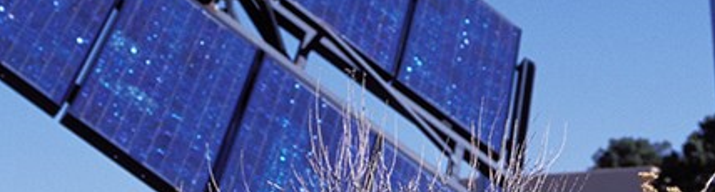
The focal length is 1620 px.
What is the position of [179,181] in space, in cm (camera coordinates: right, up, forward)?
(-84, -40, 767)

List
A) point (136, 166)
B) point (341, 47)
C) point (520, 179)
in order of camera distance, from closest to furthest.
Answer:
point (520, 179), point (136, 166), point (341, 47)

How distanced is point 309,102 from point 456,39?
6.90 feet

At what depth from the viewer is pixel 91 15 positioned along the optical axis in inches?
336

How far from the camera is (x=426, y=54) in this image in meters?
9.79

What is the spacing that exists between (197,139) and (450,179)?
1.29 meters

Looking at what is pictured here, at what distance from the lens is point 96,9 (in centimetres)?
860

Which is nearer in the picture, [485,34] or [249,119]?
[249,119]

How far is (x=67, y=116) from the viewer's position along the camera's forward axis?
25.6 ft

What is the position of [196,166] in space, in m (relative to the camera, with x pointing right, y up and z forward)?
(-0.78, -0.34, 7.85)

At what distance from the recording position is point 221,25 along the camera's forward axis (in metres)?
8.86

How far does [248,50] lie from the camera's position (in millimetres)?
8765

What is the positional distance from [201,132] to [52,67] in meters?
0.79

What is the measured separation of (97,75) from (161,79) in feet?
1.25

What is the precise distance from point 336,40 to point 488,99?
1080 millimetres

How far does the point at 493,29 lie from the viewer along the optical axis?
1094 cm

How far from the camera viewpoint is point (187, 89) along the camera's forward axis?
836 centimetres

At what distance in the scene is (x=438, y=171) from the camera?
5069mm

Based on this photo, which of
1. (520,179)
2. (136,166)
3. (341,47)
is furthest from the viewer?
(341,47)

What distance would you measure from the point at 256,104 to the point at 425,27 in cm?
210

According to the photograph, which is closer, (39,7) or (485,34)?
(39,7)

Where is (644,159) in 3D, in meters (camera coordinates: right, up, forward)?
(7.91, -1.75, 44.60)

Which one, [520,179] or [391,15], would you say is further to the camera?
[391,15]
